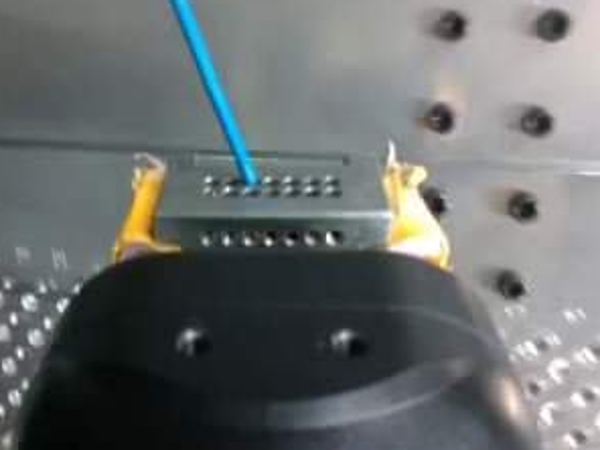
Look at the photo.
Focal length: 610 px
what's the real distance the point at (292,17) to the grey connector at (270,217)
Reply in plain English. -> The distance from the point at (292,17) to the grey connector at (270,217) is 12.3 centimeters.
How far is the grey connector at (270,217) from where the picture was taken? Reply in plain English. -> Measured from the camera, the grey connector at (270,217) is 11.9 centimeters away.
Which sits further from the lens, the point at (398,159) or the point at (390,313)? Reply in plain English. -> Of the pair the point at (390,313) and the point at (398,159), the one farther out is the point at (398,159).
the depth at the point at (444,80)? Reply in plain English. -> The point at (444,80) is at a depth of 21.5 centimeters.
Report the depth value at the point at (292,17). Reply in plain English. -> The point at (292,17) is at a depth of 21.9 centimeters.
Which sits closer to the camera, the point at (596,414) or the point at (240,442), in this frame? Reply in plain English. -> Measured from the camera, the closer of the point at (596,414) and the point at (240,442) is the point at (240,442).
